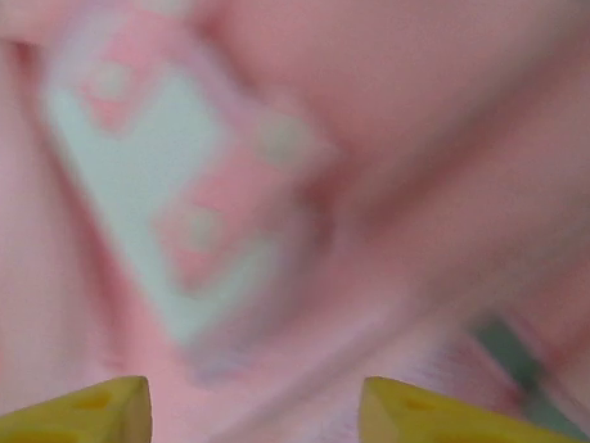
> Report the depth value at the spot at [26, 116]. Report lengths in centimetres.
It's roughly 20.2 cm from the lens.
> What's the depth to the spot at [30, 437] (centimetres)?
It's roughly 6.9 cm from the lens.
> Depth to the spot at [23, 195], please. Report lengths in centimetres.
Close to 19.4 cm.
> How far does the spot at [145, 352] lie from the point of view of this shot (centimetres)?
16.1 cm or so.
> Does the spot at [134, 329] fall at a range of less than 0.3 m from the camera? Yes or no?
Yes.
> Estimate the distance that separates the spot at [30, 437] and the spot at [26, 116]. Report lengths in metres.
Roughly 0.170 m in a straight line.
